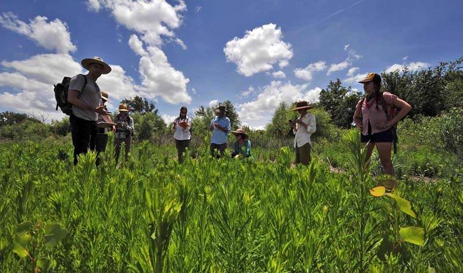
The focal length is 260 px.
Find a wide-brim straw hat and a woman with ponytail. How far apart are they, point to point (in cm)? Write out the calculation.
Wide-brim straw hat: pixel (96, 61), depth ≈ 351.8 cm
Woman with ponytail: pixel (379, 119), depth ≈ 341.2 cm
Difference in the image plane ≈ 387.1 cm
Depth difference = 351.8 - 341.2 = 10.6 cm
Total distance = sqrt(difference in the image plane^2 + depth difference^2) = sqrt(387.1^2 + 10.6^2) = 387.2 cm
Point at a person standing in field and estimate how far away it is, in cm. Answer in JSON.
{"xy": [86, 104], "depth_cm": 320.1}
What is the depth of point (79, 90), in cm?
318.9
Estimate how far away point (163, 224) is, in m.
0.956
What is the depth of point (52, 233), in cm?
111.4
